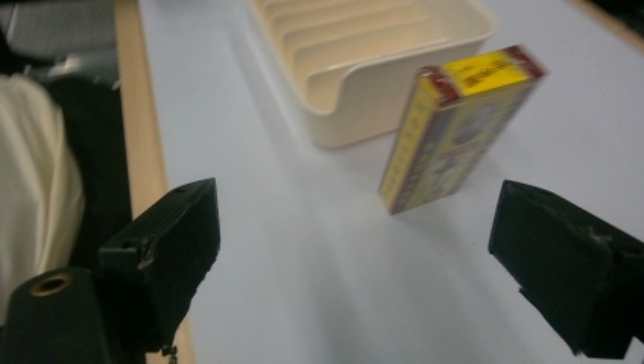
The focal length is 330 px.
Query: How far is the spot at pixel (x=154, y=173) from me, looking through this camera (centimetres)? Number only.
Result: 28
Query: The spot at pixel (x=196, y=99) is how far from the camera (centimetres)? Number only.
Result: 32
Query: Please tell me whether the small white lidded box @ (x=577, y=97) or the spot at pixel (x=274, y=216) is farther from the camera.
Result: small white lidded box not visible
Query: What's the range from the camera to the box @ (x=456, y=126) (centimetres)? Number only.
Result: 17
